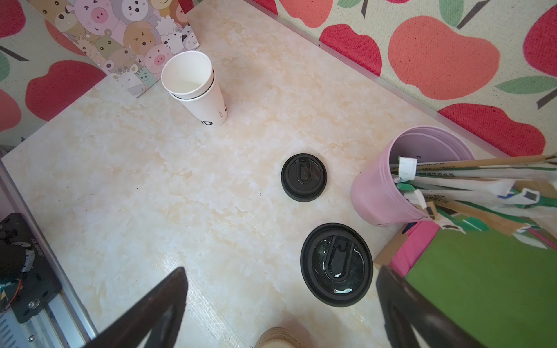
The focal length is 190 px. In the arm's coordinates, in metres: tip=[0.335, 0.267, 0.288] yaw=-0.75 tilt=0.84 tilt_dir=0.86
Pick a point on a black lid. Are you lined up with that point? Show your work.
Black lid: at (335, 259)
Going straight down, the gripper lands at: (287, 257)
Offset right in the image ≈ 0.059 m
Offset up in the image ≈ 0.003 m
Image right, in the arm's axes = (cos(yaw), sin(yaw)) = (cos(-0.75), sin(-0.75)) = (0.732, -0.682)
Image up, in the arm's axes = (-sin(yaw), cos(yaw)) = (0.682, 0.732)
Move = offset right · image right + offset up · image up = 0.059 · (0.732, -0.682) + 0.003 · (0.682, 0.732) = (0.045, -0.038) m
Goal = tip + move = (0.335, 0.267) + (0.045, -0.038) = (0.380, 0.229) m
Length of the move = √(0.045² + (-0.038)²) = 0.059 m
Lined up (within 0.02 m)? 0.059 ≥ 0.02, so no
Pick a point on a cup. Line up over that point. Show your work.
Cup: at (188, 79)
Going straight down, the gripper lands at: (287, 257)
Offset right in the image ≈ -0.180 m
Offset up in the image ≈ 0.285 m
Image right, in the arm's axes = (cos(yaw), sin(yaw)) = (cos(-0.75), sin(-0.75)) = (0.732, -0.682)
Image up, in the arm's axes = (-sin(yaw), cos(yaw)) = (0.682, 0.732)
Move = offset right · image right + offset up · image up = -0.180 · (0.732, -0.682) + 0.285 · (0.682, 0.732) = (0.063, 0.331) m
Goal = tip + move = (0.335, 0.267) + (0.063, 0.331) = (0.398, 0.598) m
Length of the move = √(0.063² + 0.331²) = 0.337 m
Already lined up (within 0.02 m)? 0.337 ≥ 0.02, so no
